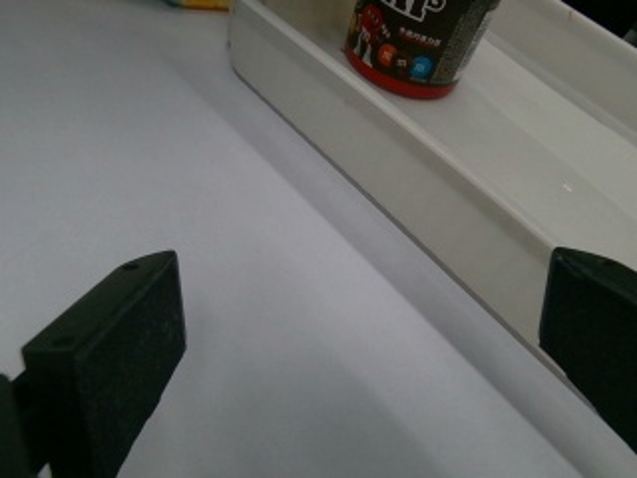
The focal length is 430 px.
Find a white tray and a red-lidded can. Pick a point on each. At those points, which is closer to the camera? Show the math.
White tray: pixel (574, 154), depth ≈ 23.5 cm
Red-lidded can: pixel (413, 36), depth ≈ 19.7 cm
Depths: 19.7 < 23.5
Closer: red-lidded can
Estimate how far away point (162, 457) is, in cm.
10.3
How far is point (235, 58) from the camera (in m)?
0.190
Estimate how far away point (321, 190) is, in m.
0.170
